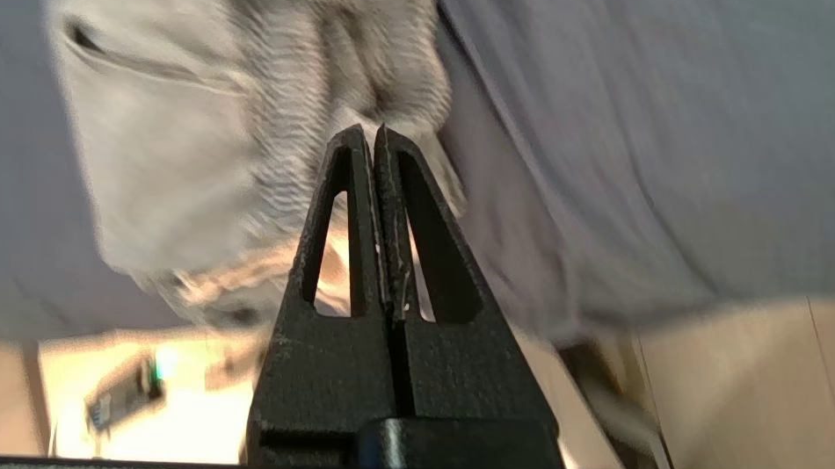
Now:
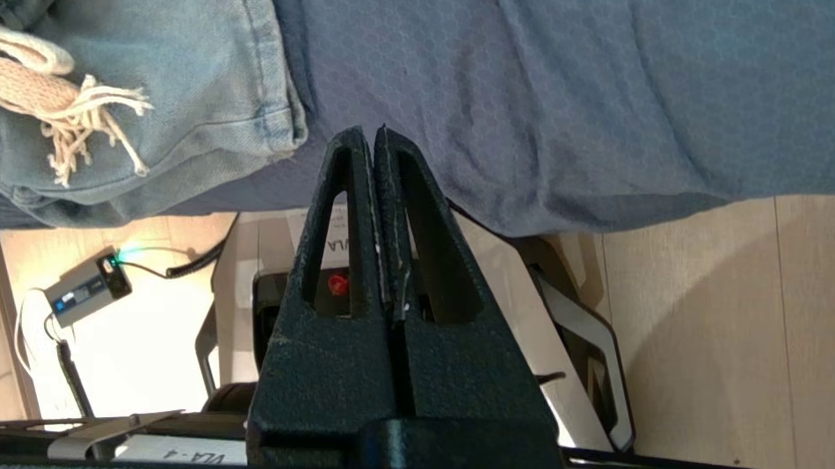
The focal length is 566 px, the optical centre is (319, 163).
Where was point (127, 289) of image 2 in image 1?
[163, 398]
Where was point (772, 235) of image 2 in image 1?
[809, 327]
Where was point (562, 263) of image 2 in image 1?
[601, 362]
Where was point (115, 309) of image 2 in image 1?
[153, 420]
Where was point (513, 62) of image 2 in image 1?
[537, 200]
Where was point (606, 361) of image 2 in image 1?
[657, 465]
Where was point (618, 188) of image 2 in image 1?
[641, 302]
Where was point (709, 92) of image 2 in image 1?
[706, 222]
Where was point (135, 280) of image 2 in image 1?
[173, 393]
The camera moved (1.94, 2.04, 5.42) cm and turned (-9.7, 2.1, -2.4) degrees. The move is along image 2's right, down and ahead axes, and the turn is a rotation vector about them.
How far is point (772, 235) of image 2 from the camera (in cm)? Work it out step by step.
In image 1: (809, 327)
Lens distortion: too large to triangulate
Depth ≈ 69.9 cm
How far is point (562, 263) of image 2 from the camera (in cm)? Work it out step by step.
In image 1: (601, 362)
Lens distortion: small
With the camera's turn undone = (601, 362) rotated by (9.7, -2.1, 2.4) degrees = (558, 267)
Shift in x = 558 - 562 = -4 px, too small to triangulate
Depth ≈ 79.7 cm
